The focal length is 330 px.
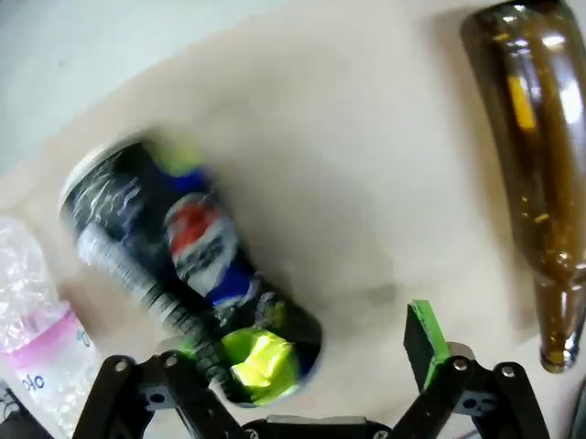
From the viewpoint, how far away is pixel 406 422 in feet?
0.229

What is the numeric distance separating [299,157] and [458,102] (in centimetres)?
7.6

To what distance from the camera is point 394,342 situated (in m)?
0.165

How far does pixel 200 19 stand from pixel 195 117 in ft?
0.145

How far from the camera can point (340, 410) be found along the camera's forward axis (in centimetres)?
18.0

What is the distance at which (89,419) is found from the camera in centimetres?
6.6

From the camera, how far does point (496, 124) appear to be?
0.113 meters

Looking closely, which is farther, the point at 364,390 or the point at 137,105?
the point at 364,390

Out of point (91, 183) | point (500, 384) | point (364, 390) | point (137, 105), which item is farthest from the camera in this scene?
point (364, 390)

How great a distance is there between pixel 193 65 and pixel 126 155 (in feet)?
0.158

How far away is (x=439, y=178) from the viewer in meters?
0.139

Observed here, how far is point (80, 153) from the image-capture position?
0.135m

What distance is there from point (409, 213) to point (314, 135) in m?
0.055

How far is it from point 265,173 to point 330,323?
0.080 meters

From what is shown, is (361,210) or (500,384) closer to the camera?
(500,384)

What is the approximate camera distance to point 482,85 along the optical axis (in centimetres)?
11.1

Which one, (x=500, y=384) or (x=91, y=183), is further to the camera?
(x=91, y=183)

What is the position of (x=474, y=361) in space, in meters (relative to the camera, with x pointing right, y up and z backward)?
(0.060, -0.045, -0.092)

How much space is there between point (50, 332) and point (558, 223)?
0.755 feet

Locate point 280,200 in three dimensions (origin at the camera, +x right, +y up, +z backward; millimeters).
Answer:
(-5, 10, -142)

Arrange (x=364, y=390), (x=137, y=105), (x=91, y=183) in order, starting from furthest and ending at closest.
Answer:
(x=364, y=390), (x=137, y=105), (x=91, y=183)

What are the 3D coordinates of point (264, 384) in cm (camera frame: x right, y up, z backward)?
(-1.1, -6.2, -11.8)

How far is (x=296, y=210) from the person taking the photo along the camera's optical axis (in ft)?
0.471
